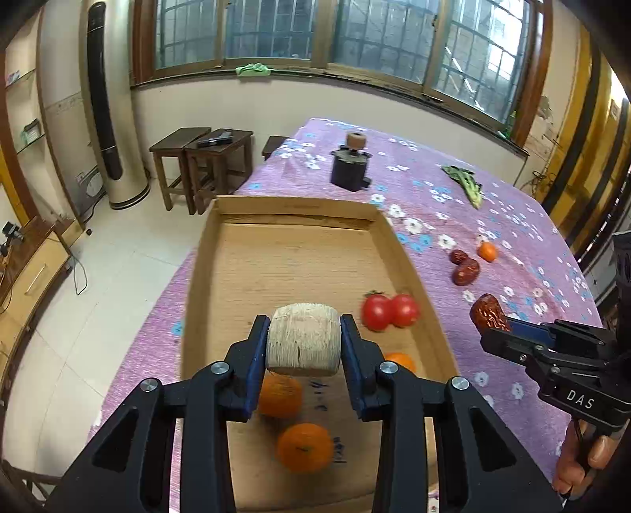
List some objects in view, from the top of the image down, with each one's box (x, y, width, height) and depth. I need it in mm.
green cloth: [235, 63, 37, 14], 1018 mm
brown wooden stool: [149, 127, 62, 87], 1138 mm
brown wooden stool: [185, 128, 68, 86], 1114 mm
black pepper grinder: [330, 132, 42, 60], 352 mm
brown wooden stool: [261, 135, 28, 26], 1242 mm
green leafy vegetable: [441, 165, 41, 44], 487 mm
cardboard box: [182, 196, 276, 317], 253 mm
orange fruit: [477, 242, 20, 20], 298 mm
red tomato: [391, 294, 28, 34], 208 mm
red tomato: [361, 294, 33, 37], 201 mm
orange fruit: [384, 352, 32, 22], 171 mm
orange fruit: [258, 373, 44, 45], 139 mm
orange fruit: [276, 423, 58, 50], 114 mm

